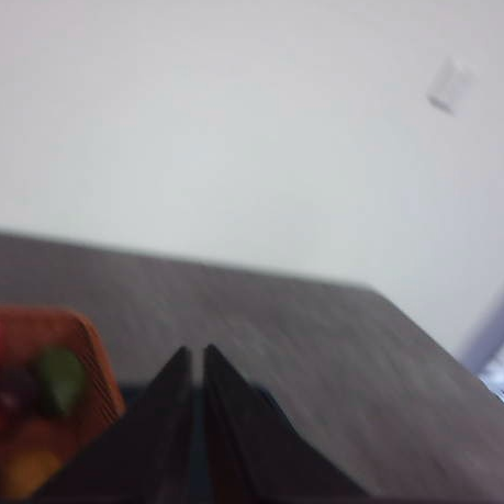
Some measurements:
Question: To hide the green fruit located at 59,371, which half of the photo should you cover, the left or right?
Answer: left

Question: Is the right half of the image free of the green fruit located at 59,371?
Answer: yes

